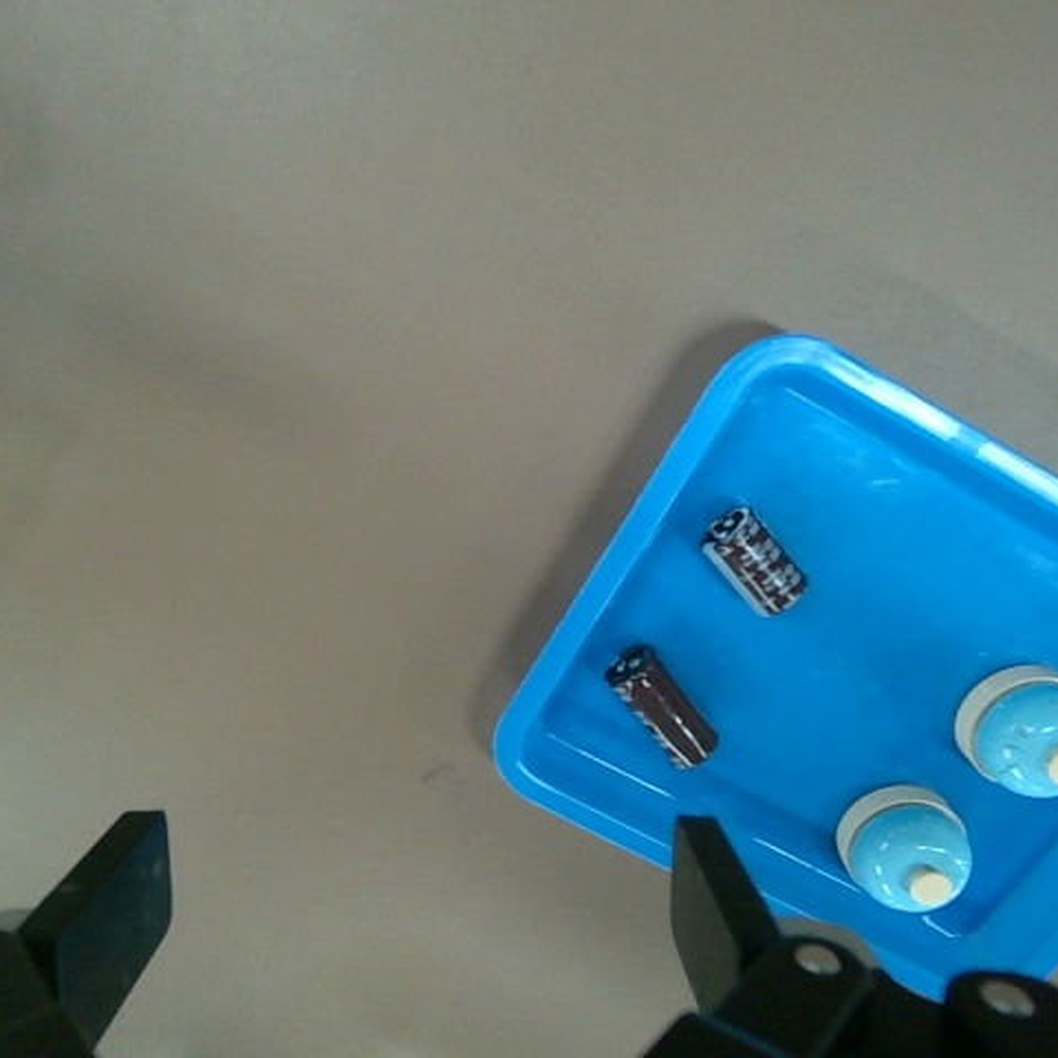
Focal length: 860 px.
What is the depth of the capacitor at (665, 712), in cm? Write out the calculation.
Physical size: about 6.6 cm
Edges: (621, 653), (702, 761)
Apparent size = sqrt((702 - 621)^2 + (761 - 653)^2) = 135 px
Depth = focal length * physical size / apparent size = 860 * 6.6 / 135 = 42.0 cm
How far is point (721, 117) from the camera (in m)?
0.365
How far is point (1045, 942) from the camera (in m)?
0.443
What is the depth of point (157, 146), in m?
0.384
